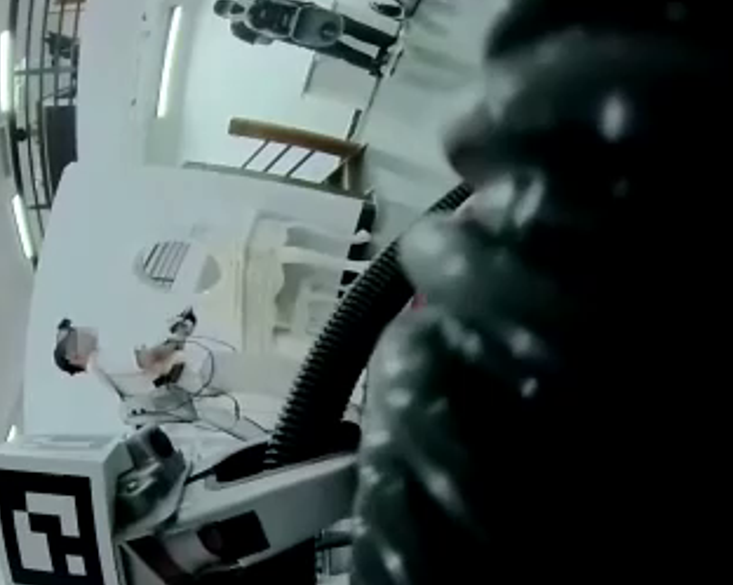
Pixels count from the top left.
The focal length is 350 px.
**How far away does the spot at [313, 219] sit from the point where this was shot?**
About 2.68 meters

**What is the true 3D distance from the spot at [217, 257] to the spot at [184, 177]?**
About 0.59 meters

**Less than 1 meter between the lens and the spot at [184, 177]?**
Nope

